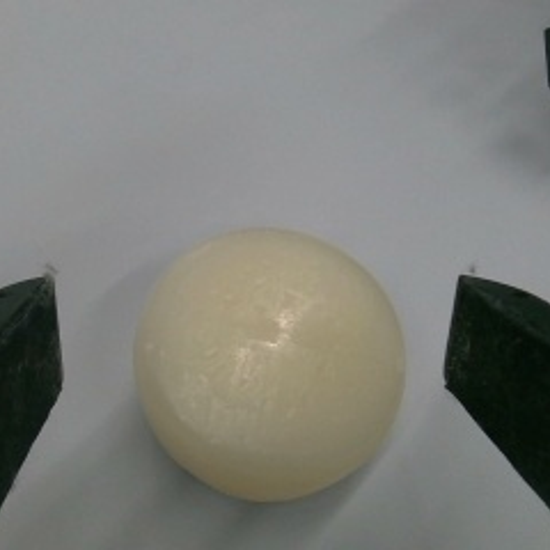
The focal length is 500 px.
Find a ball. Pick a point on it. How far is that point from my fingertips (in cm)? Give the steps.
Where the fingertips would meet: at (244, 308), depth ≈ 11.4 cm
Ball: at (271, 365), depth ≈ 10.9 cm
Forward = object depth − fingertip depth = 10.9 − 11.4 = -0.5 cm
Right of the fingertips ≈ 0.6 cm
Down from the fingertips ≈ 1.2 cm
Distance = √(forward² + right² + down²) = √((-0.5)² + 0.6² + 1.2²) = 1.4 cm
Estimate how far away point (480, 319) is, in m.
0.09
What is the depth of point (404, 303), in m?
0.16
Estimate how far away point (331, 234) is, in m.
0.17
